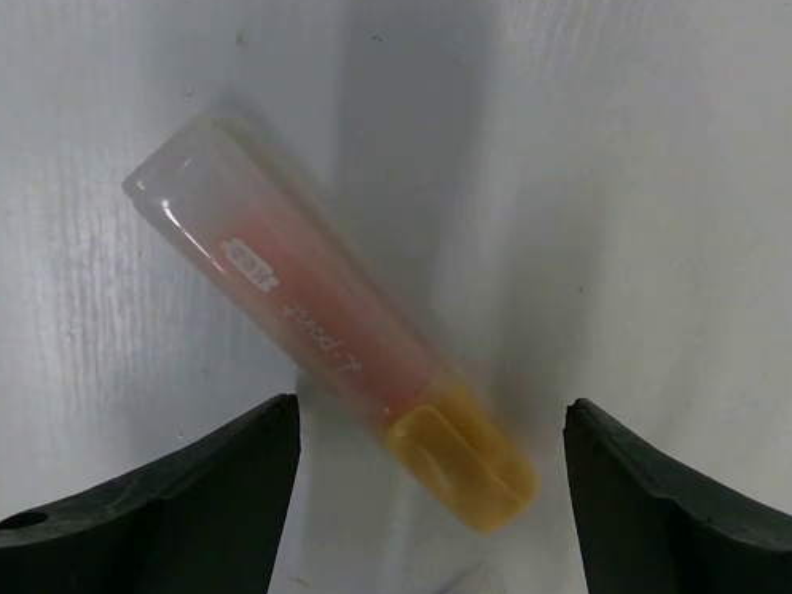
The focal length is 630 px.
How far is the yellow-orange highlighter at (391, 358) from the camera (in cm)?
14.7
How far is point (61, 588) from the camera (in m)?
0.060
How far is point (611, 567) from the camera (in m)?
0.103
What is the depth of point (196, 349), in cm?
14.6
